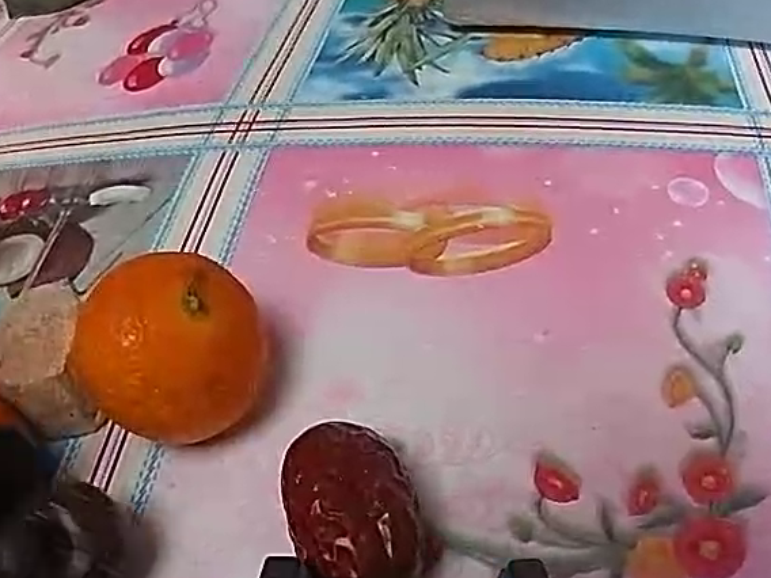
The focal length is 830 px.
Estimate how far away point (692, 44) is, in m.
0.225
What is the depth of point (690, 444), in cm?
14.2
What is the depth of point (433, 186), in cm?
19.4
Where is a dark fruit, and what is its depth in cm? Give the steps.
Position in the image: (356, 521)
Opposite edges: (290, 535), (412, 489)
Apparent size = sqrt((412 - 290)^2 + (535 - 489)^2) = 130 px
True size: about 2.1 cm
Distance from the camera = focal length * true size / apparent size = 830 * 2.1 / 130 = 13.4 cm
